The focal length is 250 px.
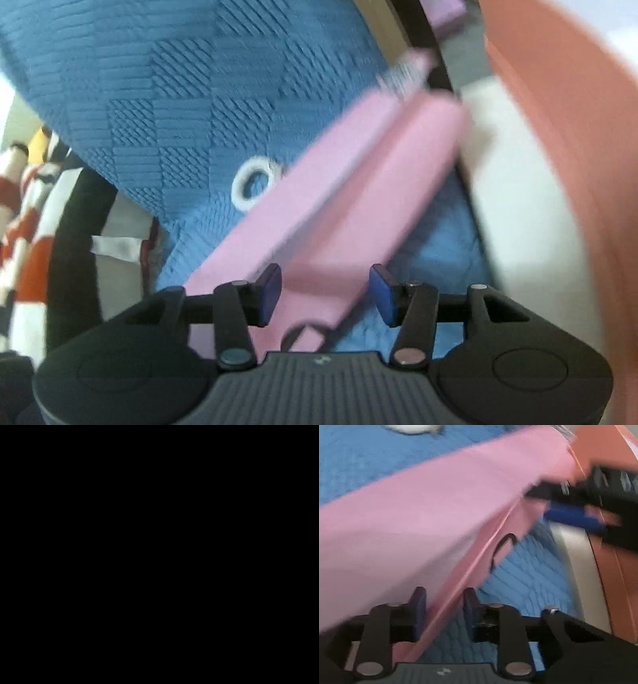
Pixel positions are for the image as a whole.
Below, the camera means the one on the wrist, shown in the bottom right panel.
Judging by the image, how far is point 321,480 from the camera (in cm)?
17.2

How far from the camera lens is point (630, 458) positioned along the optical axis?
310 mm

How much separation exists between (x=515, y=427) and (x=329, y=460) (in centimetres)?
26.1

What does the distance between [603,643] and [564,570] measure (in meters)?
0.21

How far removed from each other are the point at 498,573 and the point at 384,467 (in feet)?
0.46

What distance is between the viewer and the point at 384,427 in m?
0.23

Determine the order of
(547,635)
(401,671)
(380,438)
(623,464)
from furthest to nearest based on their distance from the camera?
(623,464), (380,438), (547,635), (401,671)

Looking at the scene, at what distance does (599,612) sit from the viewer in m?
0.29

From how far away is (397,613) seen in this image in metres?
0.10

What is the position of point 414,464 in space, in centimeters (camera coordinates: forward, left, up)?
(23.1, 6.1, 8.8)

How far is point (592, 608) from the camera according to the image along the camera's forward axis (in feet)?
0.92

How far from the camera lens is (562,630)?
8.5 centimetres

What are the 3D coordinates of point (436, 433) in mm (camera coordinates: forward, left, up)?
(263, 45, 137)

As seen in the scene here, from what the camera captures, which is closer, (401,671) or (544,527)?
(401,671)

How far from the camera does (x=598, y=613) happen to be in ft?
0.93

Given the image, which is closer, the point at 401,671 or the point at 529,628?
the point at 401,671

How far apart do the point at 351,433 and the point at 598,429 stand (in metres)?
0.37

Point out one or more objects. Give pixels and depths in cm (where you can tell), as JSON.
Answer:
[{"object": "orange-red box", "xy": [614, 451], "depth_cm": 33.2}, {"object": "pink paper bag", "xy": [364, 532]}, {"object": "blue quilted cover", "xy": [327, 434], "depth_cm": 18.9}]
